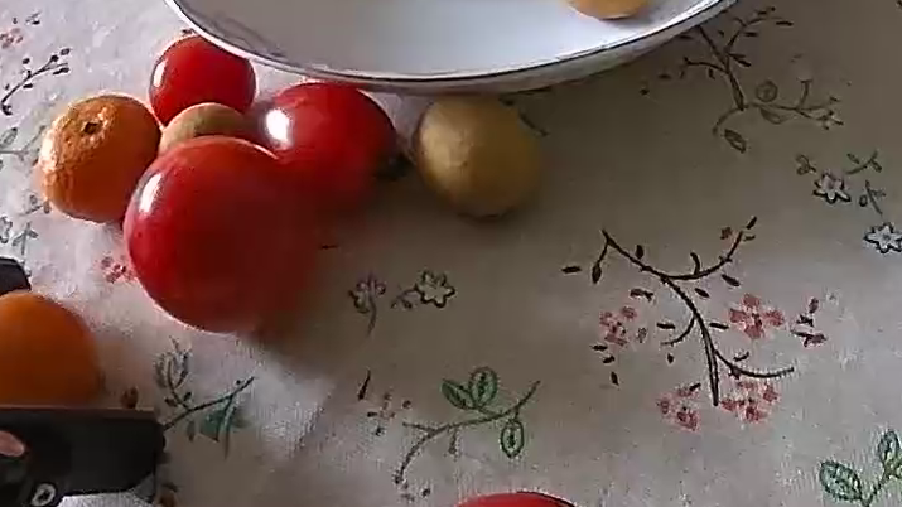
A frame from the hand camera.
Imagine a barrier running down the left edge of the frame. Which would be nearer to it sideways, the tomato at (218, 223) or the small yellow fruit at (478, 154)?
the tomato
An arrow in the image starts at the small yellow fruit at (478, 154) and ends at the tomato at (218, 223). Ignoring vertical movement, which way does it point, left or right?
left
